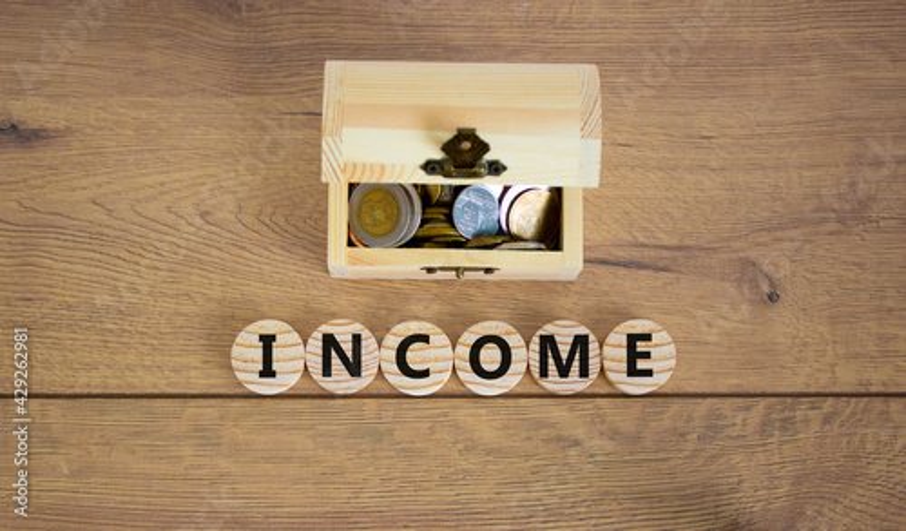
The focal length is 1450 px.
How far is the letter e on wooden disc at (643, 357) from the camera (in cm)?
65.9
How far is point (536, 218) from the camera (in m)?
0.648
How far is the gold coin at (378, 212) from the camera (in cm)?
64.3
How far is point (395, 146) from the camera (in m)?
0.599
